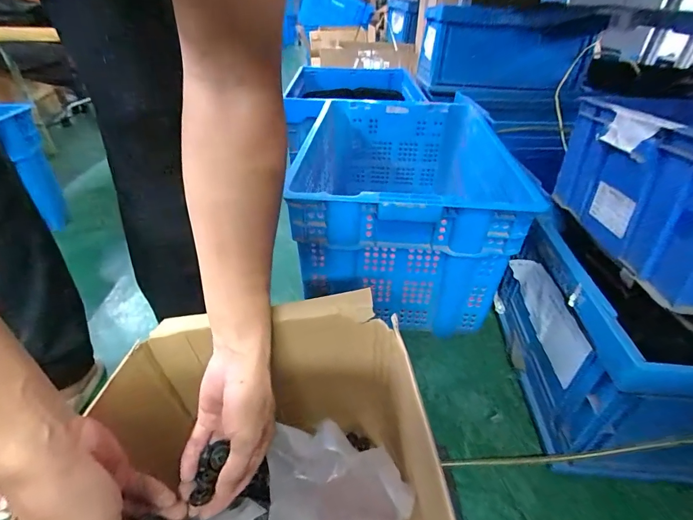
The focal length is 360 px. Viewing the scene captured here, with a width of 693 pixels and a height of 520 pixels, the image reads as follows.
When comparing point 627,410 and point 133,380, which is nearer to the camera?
point 133,380

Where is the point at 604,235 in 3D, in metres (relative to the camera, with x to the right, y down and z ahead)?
(0.384, -0.036, 0.531)

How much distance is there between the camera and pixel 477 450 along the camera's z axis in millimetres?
549

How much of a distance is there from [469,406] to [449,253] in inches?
10.10

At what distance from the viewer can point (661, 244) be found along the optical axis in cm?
41.9

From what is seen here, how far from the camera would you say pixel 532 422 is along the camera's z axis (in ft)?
1.87

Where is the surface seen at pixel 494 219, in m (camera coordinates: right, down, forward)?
(0.230, -0.063, 0.554)

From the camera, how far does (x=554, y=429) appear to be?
0.52m

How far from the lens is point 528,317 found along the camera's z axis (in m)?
0.64

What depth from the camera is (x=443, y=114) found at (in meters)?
1.01

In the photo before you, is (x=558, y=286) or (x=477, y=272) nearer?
(x=558, y=286)

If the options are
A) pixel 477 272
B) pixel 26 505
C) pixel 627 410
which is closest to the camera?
pixel 26 505

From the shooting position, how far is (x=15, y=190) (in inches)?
17.72

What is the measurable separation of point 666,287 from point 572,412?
20.0 centimetres

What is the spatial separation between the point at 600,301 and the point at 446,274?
0.24 metres

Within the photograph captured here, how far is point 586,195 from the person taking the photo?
582 mm

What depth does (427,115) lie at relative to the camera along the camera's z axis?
1020 millimetres

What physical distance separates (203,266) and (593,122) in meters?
0.62

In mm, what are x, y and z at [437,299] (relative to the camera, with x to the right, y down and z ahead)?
(174, 75, 680)

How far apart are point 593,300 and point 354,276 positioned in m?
0.36

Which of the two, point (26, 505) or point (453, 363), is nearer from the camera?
point (26, 505)

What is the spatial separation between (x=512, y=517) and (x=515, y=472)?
2.23 inches

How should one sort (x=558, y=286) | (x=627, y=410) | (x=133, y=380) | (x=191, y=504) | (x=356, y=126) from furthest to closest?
(x=356, y=126) → (x=558, y=286) → (x=627, y=410) → (x=133, y=380) → (x=191, y=504)
